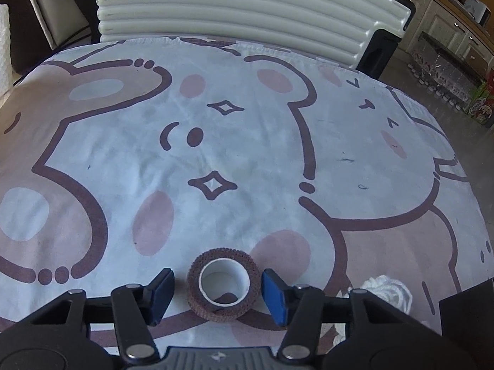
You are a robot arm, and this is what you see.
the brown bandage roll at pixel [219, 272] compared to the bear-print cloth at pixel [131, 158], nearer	The brown bandage roll.
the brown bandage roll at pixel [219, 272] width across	4.1 centimeters.
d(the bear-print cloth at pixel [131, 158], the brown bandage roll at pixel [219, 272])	12.7 centimeters.
